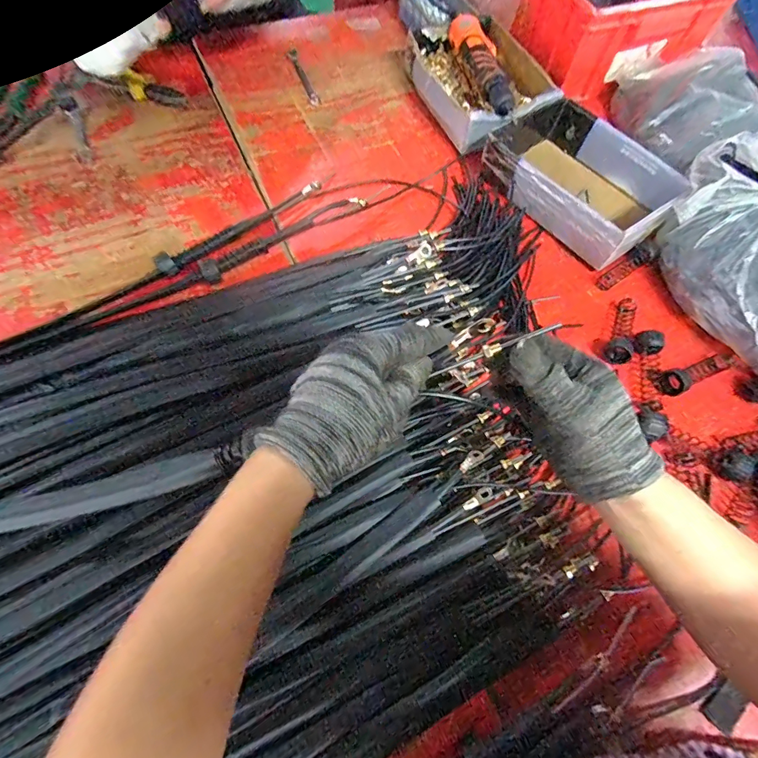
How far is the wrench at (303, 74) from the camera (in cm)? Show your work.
Edge pixels: (290, 49), (317, 105)
Physical span across the view ~ 10.9 cm
Span in the image = sqrt((317 - 290)**2 + (105 - 49)**2) = 62 px
Focal length ~ 420 px
Distance = focal length * physical span / span in the image = 420 * 10.9 / 62 = 73.8 cm
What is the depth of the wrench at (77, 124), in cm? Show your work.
Edge pixels: (65, 95), (91, 161)
Physical span across the view ~ 11.1 cm
Span in the image = sqrt((91 - 65)**2 + (161 - 95)**2) = 71 px
Distance = focal length * physical span / span in the image = 420 * 11.1 / 71 = 65.7 cm
